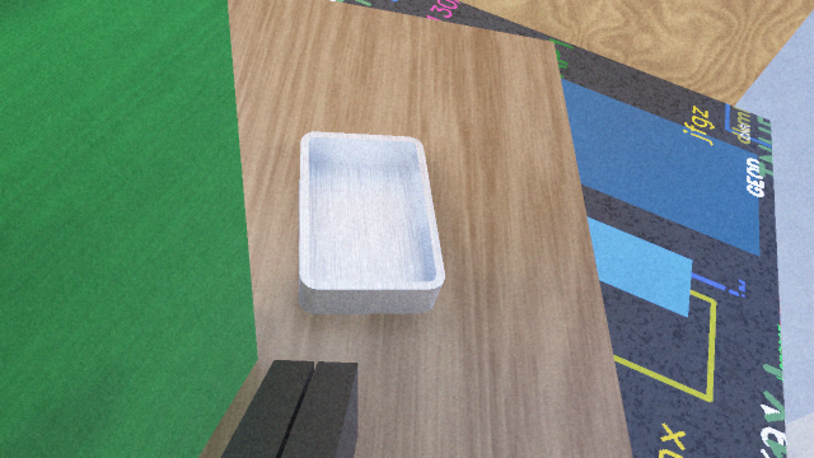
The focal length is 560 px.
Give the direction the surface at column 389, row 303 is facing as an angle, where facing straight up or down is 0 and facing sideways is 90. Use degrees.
90°.
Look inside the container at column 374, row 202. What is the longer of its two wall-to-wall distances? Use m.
0.085 metres.
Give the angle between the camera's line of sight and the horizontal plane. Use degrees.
52°.
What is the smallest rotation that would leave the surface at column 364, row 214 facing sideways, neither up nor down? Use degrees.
90°.
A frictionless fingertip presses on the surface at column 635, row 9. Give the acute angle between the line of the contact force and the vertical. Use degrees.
90°.
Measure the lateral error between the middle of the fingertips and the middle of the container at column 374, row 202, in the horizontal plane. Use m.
0.137 metres.
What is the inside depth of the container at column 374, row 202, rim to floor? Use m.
0.018 metres.
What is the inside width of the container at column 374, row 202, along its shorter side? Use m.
0.055 metres.
